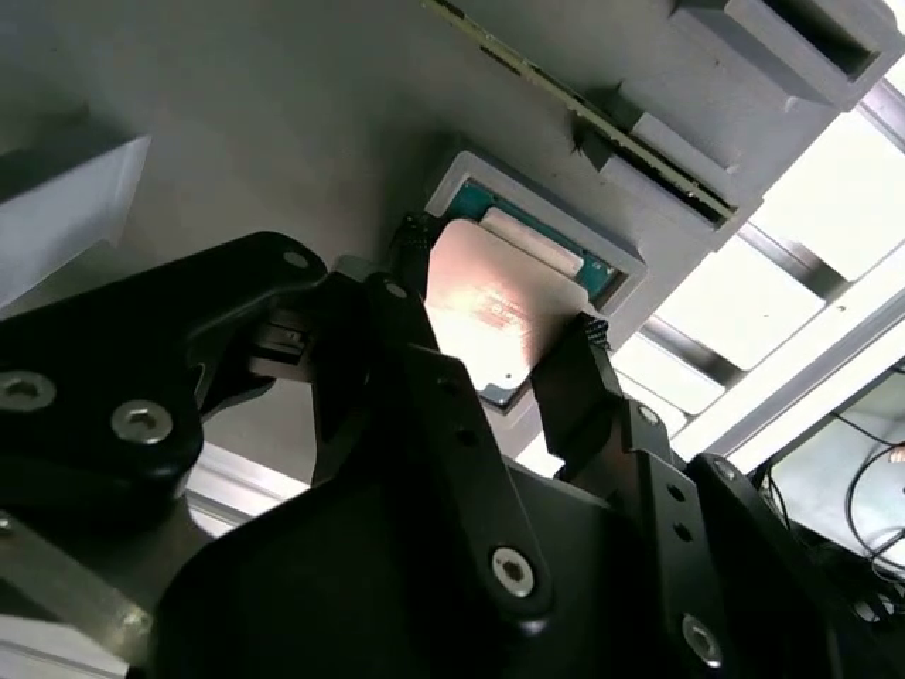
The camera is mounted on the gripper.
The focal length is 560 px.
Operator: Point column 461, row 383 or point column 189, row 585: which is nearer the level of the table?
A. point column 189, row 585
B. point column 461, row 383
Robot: B
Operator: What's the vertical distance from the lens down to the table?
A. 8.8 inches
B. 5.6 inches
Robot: B
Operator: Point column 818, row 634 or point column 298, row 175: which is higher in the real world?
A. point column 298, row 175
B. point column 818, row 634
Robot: B
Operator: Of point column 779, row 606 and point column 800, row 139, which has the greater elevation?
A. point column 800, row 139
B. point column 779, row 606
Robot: B
